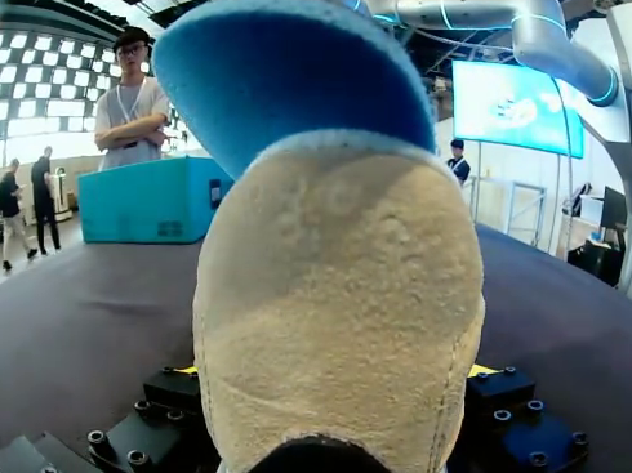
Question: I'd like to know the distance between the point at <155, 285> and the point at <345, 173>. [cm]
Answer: Approx. 28.2 cm.

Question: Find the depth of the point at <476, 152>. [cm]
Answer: Approx. 305.1 cm.

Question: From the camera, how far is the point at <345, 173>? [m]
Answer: Approx. 0.051 m.

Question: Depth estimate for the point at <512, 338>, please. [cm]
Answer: Approx. 16.1 cm.

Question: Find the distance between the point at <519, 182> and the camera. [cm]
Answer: Approx. 251.2 cm.

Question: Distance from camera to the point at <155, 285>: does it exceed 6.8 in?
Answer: Yes.

